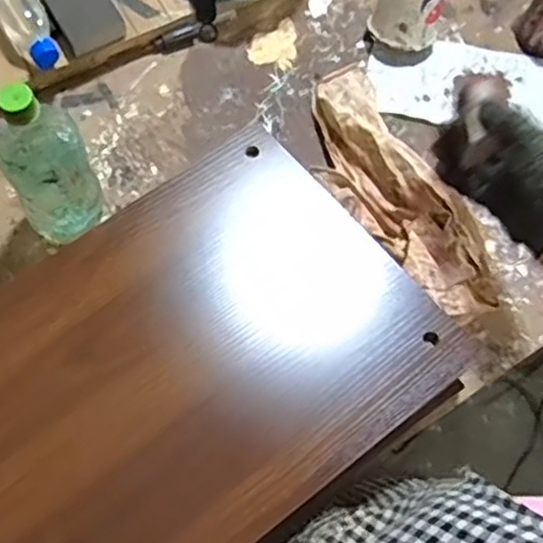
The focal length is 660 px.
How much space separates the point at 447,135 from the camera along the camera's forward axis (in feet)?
2.035

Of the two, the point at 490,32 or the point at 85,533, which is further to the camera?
the point at 490,32

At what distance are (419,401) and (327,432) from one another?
0.084 m

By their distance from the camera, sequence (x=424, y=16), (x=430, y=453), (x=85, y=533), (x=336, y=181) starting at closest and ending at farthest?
(x=85, y=533) < (x=336, y=181) < (x=424, y=16) < (x=430, y=453)

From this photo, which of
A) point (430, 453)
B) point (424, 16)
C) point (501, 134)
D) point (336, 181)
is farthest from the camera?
point (430, 453)

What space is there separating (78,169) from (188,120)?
20.5 cm

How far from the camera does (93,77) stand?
0.794 meters

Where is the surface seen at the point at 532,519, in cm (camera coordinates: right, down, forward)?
(11.2, 10.9, 29.8)

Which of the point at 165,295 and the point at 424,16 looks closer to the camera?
the point at 165,295

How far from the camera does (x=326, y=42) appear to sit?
33.55 inches

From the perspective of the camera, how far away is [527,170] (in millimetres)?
582

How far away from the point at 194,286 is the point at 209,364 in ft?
0.241

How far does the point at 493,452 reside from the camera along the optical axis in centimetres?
147.1

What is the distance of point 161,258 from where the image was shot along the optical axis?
2.000ft

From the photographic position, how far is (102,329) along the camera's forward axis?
1.868ft

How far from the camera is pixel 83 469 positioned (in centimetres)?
52.6

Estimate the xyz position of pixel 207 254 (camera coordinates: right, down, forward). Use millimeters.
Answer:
(-61, -15, 616)

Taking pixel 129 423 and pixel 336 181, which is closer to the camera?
pixel 129 423

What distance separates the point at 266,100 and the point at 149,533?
1.676 feet

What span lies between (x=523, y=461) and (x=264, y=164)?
1112mm

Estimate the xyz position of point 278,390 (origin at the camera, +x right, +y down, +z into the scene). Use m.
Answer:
(0.005, 0.107, 0.585)

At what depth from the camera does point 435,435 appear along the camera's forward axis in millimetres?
1457

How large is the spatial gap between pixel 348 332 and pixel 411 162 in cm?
20.9
